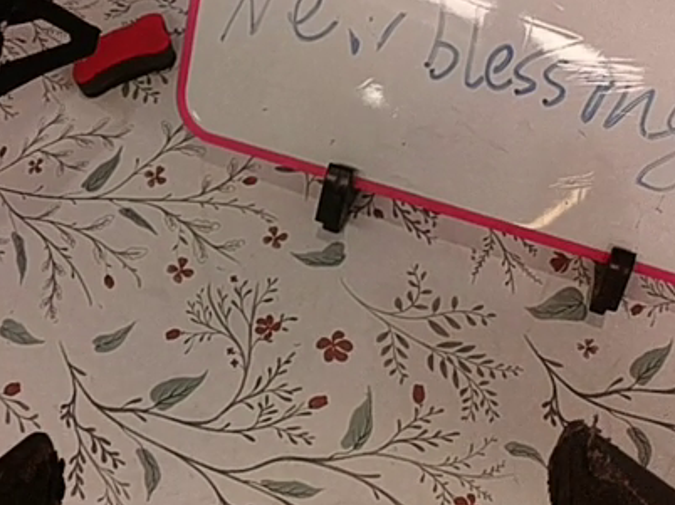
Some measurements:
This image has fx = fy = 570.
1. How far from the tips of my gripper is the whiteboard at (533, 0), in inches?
8.9 in
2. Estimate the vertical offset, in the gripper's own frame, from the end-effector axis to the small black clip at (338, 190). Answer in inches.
Down: 1.6 in
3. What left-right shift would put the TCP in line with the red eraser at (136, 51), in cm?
Left: 10.6 cm
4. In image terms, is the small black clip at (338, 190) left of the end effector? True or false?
False
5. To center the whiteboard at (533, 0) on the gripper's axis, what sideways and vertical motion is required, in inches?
Right: 4.3 in / up: 2.3 in
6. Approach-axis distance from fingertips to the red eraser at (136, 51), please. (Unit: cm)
29.6 cm
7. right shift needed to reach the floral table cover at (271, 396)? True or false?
False
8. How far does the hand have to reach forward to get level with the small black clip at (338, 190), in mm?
192 mm
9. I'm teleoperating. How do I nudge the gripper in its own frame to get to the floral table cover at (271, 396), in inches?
Left: 0.6 in / down: 4.9 in / forward: 5.2 in
